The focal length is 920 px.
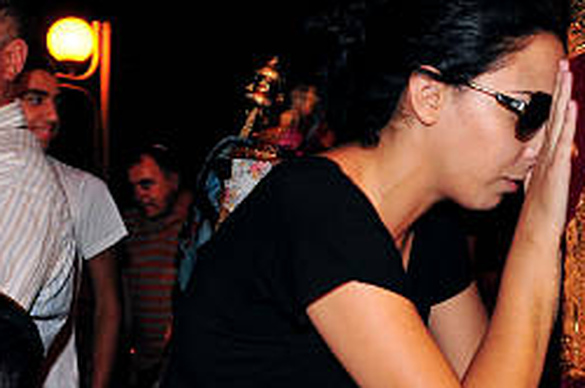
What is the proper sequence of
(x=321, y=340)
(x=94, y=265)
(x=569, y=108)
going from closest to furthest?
(x=569, y=108)
(x=321, y=340)
(x=94, y=265)

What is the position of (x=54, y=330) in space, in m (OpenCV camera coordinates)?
(-0.52, 0.30, 1.97)

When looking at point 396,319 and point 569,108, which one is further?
point 396,319

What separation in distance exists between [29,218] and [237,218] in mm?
516

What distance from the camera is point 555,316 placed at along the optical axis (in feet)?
3.08

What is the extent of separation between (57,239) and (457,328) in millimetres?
728

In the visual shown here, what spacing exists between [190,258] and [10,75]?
0.79 metres

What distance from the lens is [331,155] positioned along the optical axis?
1.21 metres

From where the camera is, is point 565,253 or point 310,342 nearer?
point 565,253

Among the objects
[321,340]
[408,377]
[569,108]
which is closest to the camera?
[569,108]

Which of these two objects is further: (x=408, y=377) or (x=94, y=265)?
(x=94, y=265)

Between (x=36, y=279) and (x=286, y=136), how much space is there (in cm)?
102

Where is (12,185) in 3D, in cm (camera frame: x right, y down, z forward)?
(-49, -1, 159)

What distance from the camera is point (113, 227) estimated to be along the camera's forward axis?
3.30 meters

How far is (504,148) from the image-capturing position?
1.07 meters

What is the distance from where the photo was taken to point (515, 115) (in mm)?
1057

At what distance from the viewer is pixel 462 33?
1.06 metres

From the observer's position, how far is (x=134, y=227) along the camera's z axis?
4.67 m

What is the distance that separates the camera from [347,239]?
3.47 ft

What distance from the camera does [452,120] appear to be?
1101 mm

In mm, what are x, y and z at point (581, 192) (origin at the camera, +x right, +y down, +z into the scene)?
(234, 0, 746)

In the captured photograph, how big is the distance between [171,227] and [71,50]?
8.76 ft

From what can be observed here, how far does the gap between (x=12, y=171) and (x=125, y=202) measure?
8.30 meters
